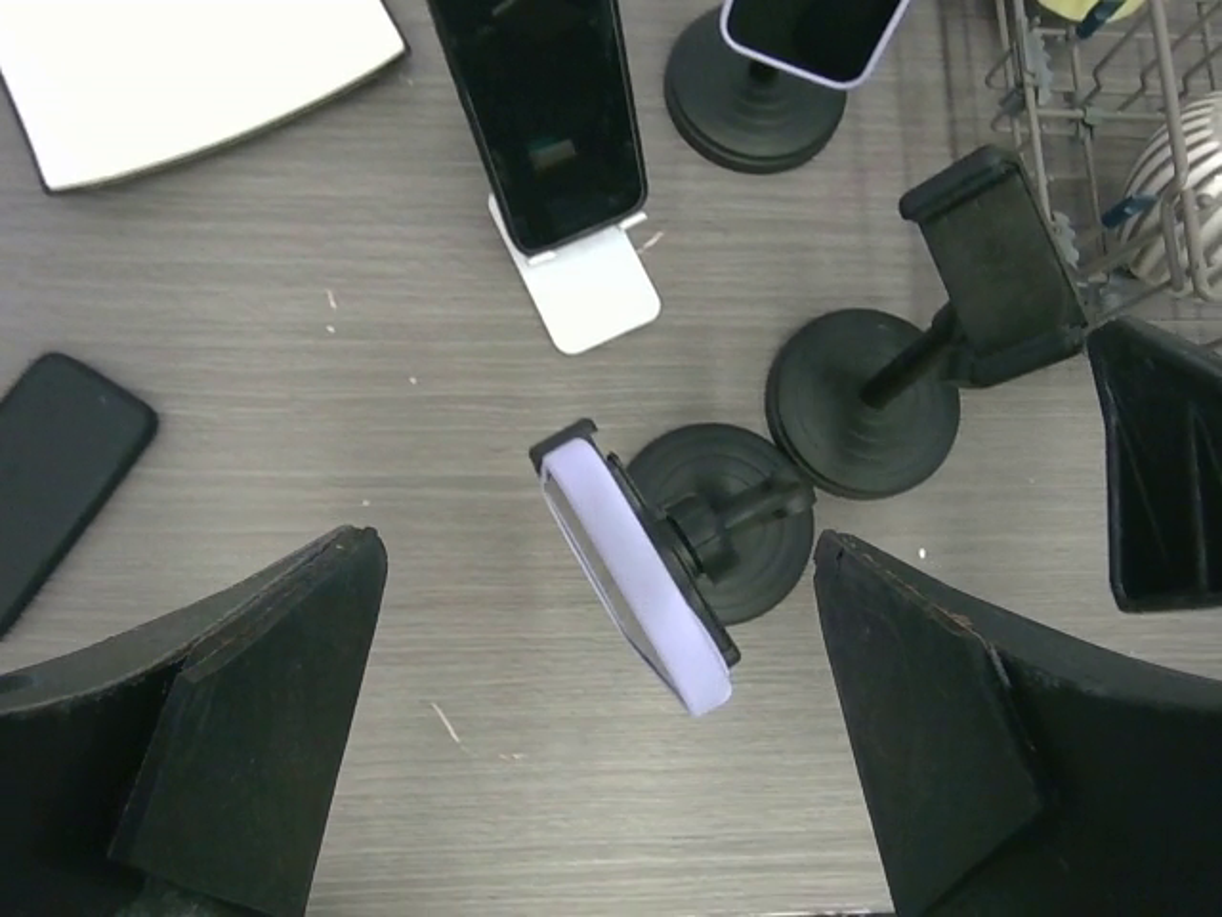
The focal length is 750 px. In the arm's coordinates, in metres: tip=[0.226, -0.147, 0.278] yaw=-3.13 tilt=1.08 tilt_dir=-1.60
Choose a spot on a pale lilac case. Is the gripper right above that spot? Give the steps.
Pale lilac case: at (634, 598)
Going straight down, the gripper lands at: (586, 564)
Error right in the image: about 0.012 m
Error up in the image: about -0.008 m
Image right, in the arm's axes = (cos(yaw), sin(yaw)) = (cos(-3.13), sin(-3.13)) = (-1.000, -0.012)
Image up, in the arm's axes = (-sin(yaw), cos(yaw)) = (0.012, -1.000)
Move = error right * image right + error up * image up = 0.012 * (-1.000, -0.012) + (-0.008) * (0.012, -1.000) = (-0.012, 0.008) m
Goal = tip + move = (0.226, -0.147) + (-0.012, 0.008) = (0.214, -0.139) m
Length of the move = sqrt((-0.012)^2 + 0.008^2) = 0.014 m
Lined up (within 0.02 m)? 0.014 < 0.02, so yes
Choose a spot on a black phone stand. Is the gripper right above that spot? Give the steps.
Black phone stand: at (736, 522)
Going straight down, the gripper lands at: (586, 564)
Error right in the image: about 0.052 m
Error up in the image: about 0.017 m
Image right, in the arm's axes = (cos(yaw), sin(yaw)) = (cos(-3.13), sin(-3.13)) = (-1.000, -0.012)
Image up, in the arm's axes = (-sin(yaw), cos(yaw)) = (0.012, -1.000)
Move = error right * image right + error up * image up = 0.052 * (-1.000, -0.012) + 0.017 * (0.012, -1.000) = (-0.052, -0.018) m
Goal = tip + move = (0.226, -0.147) + (-0.052, -0.018) = (0.174, -0.165) m
Length of the move = sqrt((-0.052)^2 + (-0.018)^2) = 0.055 m
Lined up (within 0.02 m)? 0.055 >= 0.02, so no
